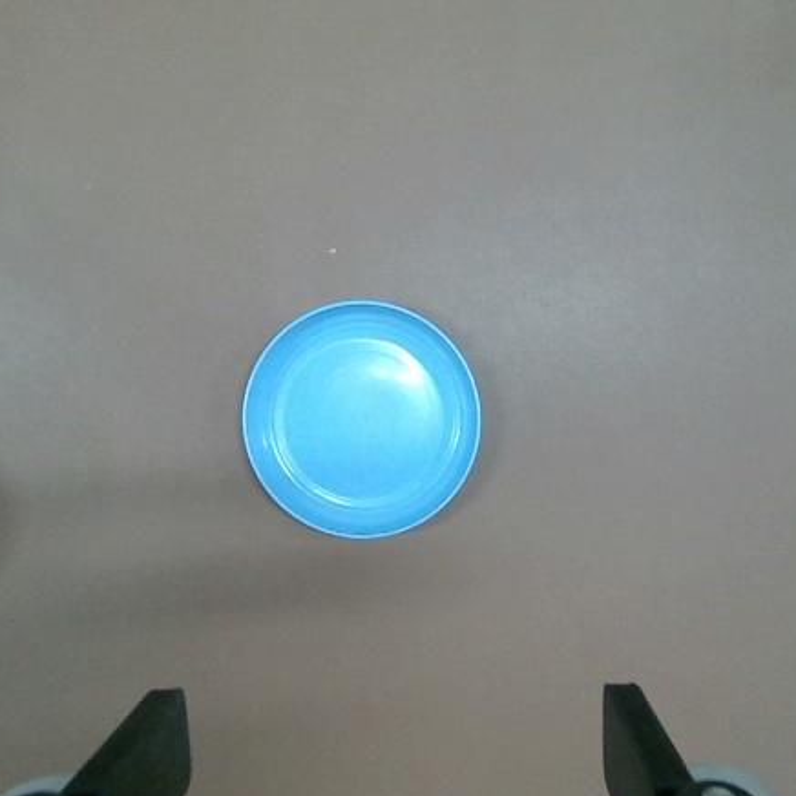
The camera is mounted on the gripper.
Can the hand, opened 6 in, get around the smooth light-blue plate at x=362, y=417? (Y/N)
N
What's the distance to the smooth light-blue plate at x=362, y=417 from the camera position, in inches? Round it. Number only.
24
